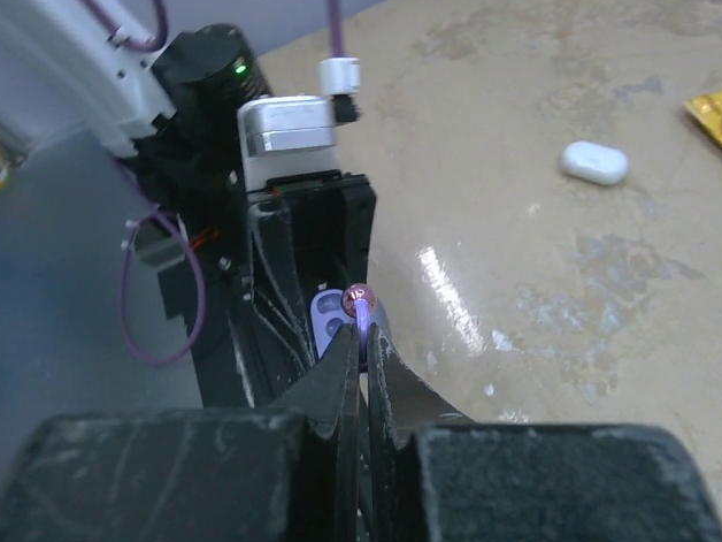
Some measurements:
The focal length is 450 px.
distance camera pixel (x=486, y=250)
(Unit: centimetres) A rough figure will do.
47 centimetres

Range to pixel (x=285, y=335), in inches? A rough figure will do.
12 inches

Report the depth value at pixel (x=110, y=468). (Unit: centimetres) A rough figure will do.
3 centimetres

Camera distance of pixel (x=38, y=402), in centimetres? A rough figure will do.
49 centimetres

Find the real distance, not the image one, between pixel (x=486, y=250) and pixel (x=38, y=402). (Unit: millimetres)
507 millimetres

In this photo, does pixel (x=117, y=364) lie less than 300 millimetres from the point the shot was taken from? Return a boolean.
false

